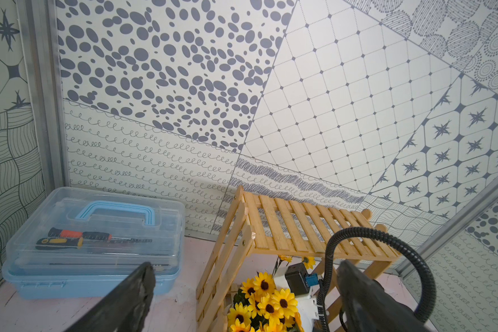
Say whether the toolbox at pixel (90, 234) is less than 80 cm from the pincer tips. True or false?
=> true
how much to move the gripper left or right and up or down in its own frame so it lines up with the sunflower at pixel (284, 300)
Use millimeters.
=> It's 56 mm right and 204 mm down in the gripper's frame.
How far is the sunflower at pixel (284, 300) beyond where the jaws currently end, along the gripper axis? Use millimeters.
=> The sunflower at pixel (284, 300) is 102 mm ahead.
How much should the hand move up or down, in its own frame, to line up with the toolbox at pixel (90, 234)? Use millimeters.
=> The up/down move of the end effector in its own frame that lines it up with the toolbox at pixel (90, 234) is 184 mm down.
